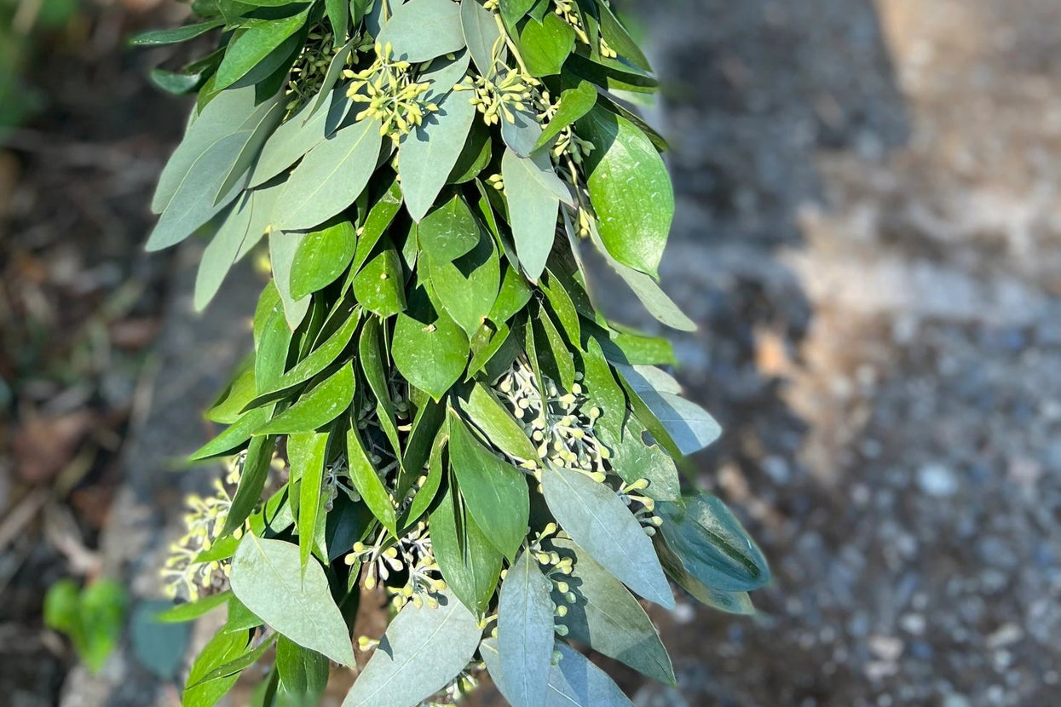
* **the glossy dark green leaf seen at [628, 190] grasp width:** 1.3 in
